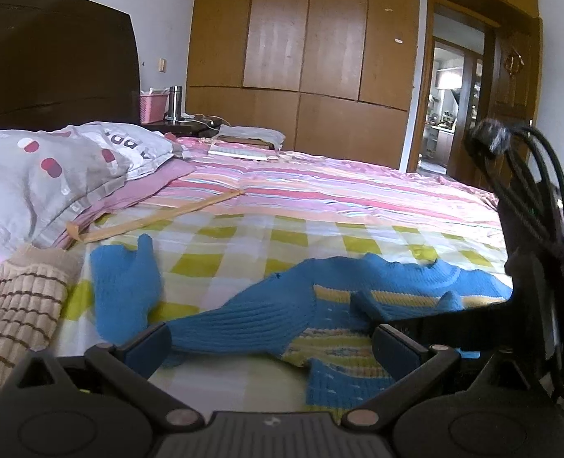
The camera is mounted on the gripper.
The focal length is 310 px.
Operator: I'm trying to tell which is farther from the camera, the spot at (450,29) or the spot at (175,98).
Robot: The spot at (450,29)
Operator: Any idea how far the spot at (53,235) is from the spot at (330,57)?
Robot: 2.16 m
Operator: Say the depth of the spot at (422,124).
Robot: 2.54 m
